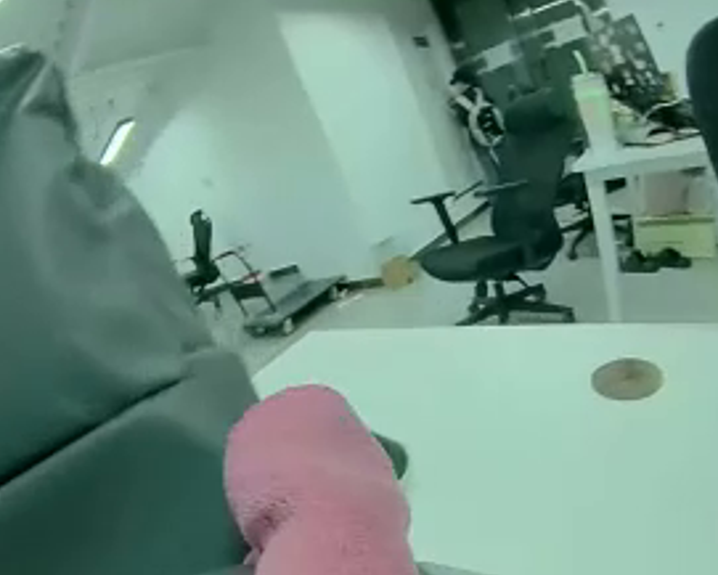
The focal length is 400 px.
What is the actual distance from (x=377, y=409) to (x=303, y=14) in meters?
3.786

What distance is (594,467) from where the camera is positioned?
9.31 inches

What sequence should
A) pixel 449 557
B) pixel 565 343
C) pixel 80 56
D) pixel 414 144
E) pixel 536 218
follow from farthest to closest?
pixel 414 144, pixel 80 56, pixel 536 218, pixel 565 343, pixel 449 557

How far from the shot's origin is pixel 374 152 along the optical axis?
364.5 centimetres

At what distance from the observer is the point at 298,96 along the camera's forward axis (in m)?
3.244

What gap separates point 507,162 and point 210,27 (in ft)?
9.941

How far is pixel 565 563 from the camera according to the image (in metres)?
0.182

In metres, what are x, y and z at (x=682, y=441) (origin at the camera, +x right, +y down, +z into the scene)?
(0.225, 0.095, 0.221)

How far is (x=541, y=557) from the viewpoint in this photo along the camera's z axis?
7.56 inches

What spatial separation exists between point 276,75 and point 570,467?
3.664 metres

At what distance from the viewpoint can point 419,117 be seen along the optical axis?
13.775 ft

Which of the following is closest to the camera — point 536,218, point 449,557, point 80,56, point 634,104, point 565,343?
point 449,557

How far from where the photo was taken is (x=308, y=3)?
3269 mm

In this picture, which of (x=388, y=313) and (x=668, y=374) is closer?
(x=668, y=374)

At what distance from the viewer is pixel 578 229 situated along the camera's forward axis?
2723 millimetres

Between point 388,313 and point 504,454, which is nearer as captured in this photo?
point 504,454

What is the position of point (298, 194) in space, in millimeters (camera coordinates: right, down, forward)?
(-560, -874, 3746)

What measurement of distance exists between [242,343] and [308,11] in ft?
9.875

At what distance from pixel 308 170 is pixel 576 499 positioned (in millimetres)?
3564

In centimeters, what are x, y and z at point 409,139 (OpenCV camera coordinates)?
(50.5, -149.9, 402.6)

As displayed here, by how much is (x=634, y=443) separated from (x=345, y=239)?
11.397 ft

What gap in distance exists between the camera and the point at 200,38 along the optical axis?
3.497 meters

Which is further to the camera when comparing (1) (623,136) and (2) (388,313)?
(2) (388,313)
